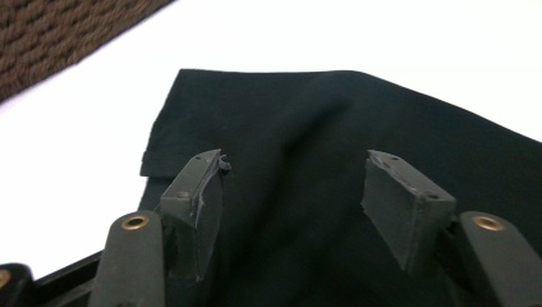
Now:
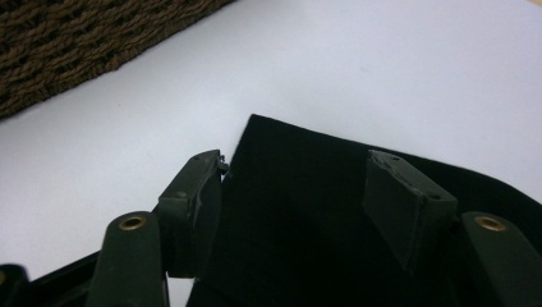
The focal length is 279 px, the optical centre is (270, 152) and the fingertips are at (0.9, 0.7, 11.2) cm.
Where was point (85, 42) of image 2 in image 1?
[47, 40]
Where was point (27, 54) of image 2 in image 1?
[1, 49]
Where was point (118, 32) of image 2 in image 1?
[74, 31]
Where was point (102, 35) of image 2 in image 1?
[61, 33]
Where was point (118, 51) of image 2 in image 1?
[77, 47]
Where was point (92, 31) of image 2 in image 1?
[53, 30]
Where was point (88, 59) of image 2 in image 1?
[52, 54]
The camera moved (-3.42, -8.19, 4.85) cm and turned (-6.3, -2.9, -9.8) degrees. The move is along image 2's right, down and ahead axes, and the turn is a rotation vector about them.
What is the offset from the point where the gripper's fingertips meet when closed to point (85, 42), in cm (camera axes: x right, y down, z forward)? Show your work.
Match in image 1: (47, 40)
Lens distortion: small
With the camera's turn undone = (47, 40) rotated by (6.3, 2.9, 9.8) degrees = (82, -29)
Shift in y = -29 - 42 = -71 px
Pixels from centre = -29 - 152 = -181 px
Depth = (focal length * move down - pixels from centre * move ahead) / shift = (279 * (-8.19) - (-181) * 4.85) / (-71) = (-2285.01 - (-877.85)) / (-71) = -1407.16 / (-71) = 19.8 cm
Right of the camera ~ -13.3 cm
Down from the camera ~ -8.0 cm
Offset = (right, down, depth) - fingertips = (-13.3, -8.0, 19.8) - (0.9, 0.7, 11.2) = (-14.2, -8.7, 8.6) cm
Between the fingers? no
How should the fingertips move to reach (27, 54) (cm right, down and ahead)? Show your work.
Match in image 1: (1, 49)
Lens distortion: small
With the camera's turn undone = (1, 49) rotated by (6.3, 2.9, 9.8) degrees = (37, -26)
Shift in y = -26 - 54 = -80 px
Pixels from centre = -26 - 152 = -178 px
Depth = (focal length * move down - pixels from centre * move ahead) / shift = (279 * (-8.19) - (-178) * 4.85) / (-80) = (-2285.01 - (-863.3)) / (-80) = -1421.71 / (-80) = 17.8 cm
Right of the camera ~ -15.6 cm
Down from the camera ~ -6.4 cm
Offset = (right, down, depth) - fingertips = (-15.6, -6.4, 17.8) - (0.9, 0.7, 11.2) = (-16.5, -7.1, 6.6) cm
Between the fingers? no
